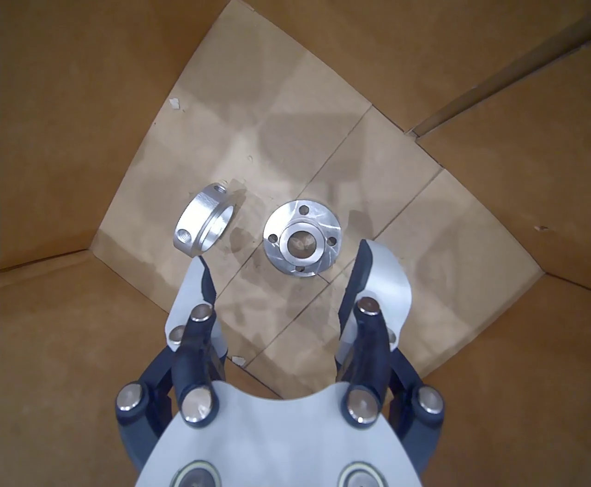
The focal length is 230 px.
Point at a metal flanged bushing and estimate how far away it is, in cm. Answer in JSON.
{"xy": [302, 235], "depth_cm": 16.8}
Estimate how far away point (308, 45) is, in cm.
13.4
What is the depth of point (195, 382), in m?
0.063
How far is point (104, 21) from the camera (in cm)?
8.0
